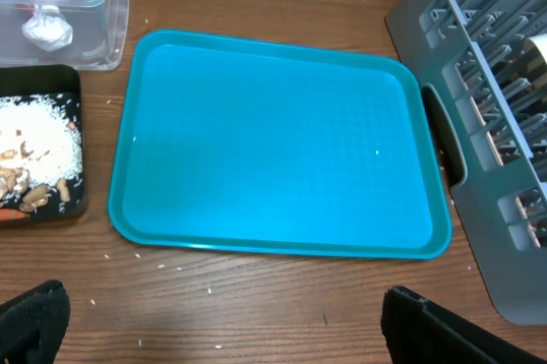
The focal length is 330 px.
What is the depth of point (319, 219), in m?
0.40
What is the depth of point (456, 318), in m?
0.07
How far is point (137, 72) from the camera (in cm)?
43.1
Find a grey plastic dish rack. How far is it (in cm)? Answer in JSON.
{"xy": [460, 37], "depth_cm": 42.0}
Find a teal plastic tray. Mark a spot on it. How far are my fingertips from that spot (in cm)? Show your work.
Where the fingertips would meet: pixel (223, 298), depth ~ 9.5 cm
Teal plastic tray: pixel (277, 156), depth ~ 42.1 cm
Ahead = object depth - fingertip depth = 42.1 - 9.5 = 32.6 cm
Right of the fingertips ~ 6.5 cm
Down from the fingertips ~ -6.7 cm
Distance = sqrt(ahead**2 + right**2 + down**2) = sqrt(32.6**2 + 6.5**2 + (-6.7)**2) = 33.9 cm
